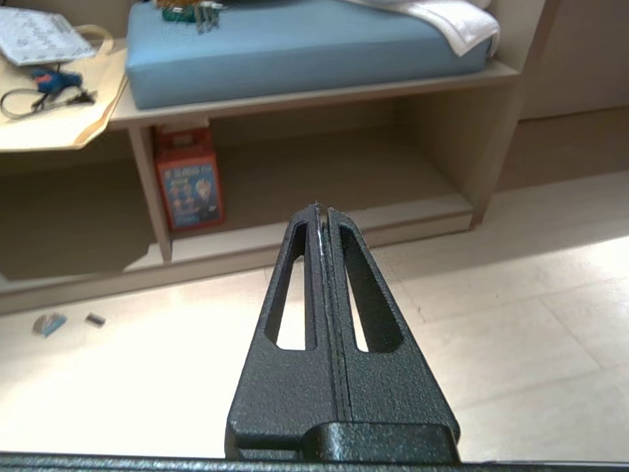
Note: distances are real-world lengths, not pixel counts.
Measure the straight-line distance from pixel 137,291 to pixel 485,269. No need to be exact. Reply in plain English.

Approximately 84 centimetres.

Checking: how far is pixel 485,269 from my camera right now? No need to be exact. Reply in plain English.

It's roughly 108 centimetres from the lens.

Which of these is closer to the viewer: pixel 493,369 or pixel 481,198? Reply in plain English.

Pixel 493,369 is closer to the camera.

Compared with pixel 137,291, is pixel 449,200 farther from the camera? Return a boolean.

True

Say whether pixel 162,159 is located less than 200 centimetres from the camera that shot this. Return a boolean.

True

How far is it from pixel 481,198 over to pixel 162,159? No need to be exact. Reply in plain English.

Straight line: 80 centimetres.

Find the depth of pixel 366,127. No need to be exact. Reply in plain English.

The depth is 145 centimetres.

